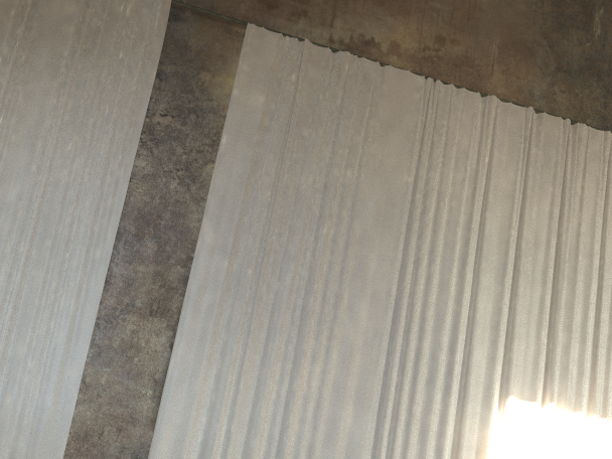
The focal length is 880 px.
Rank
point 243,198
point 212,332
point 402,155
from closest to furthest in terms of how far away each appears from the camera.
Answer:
point 212,332, point 243,198, point 402,155

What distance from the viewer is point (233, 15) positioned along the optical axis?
12.5 meters

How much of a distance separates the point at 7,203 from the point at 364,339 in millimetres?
4432

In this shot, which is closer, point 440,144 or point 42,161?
point 42,161

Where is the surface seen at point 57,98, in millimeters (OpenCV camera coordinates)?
(-2945, -1514, 11298)

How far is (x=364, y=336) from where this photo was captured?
35.7 feet

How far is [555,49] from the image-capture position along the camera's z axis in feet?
44.3

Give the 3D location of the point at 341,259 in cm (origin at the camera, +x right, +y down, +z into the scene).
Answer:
(45, 37, 1126)

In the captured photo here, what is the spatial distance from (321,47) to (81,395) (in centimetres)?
559

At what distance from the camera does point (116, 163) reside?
11.1 meters

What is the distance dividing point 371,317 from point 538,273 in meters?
2.46

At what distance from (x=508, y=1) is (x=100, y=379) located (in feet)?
26.6

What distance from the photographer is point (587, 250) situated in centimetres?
1205

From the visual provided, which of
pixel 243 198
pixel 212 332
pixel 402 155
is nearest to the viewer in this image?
pixel 212 332

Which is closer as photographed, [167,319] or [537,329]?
[167,319]

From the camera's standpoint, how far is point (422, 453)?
1038 cm

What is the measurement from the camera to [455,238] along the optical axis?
38.3 feet

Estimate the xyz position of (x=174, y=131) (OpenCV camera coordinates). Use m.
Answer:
(-1.63, -1.19, 11.65)

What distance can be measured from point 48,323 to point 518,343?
575 cm

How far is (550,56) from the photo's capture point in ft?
44.0

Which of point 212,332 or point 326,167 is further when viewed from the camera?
point 326,167

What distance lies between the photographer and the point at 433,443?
34.4 ft

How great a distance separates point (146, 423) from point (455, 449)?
373 cm
